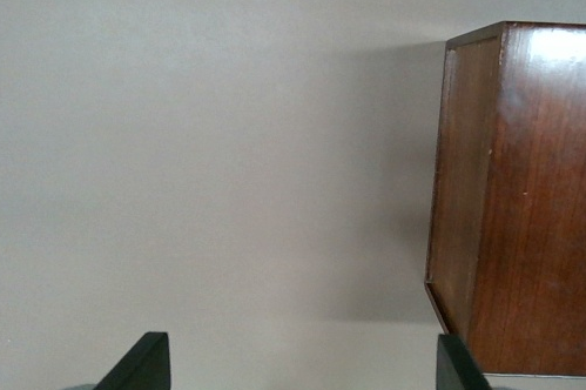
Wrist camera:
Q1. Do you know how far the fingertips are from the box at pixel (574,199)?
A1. Roughly 35.6 cm

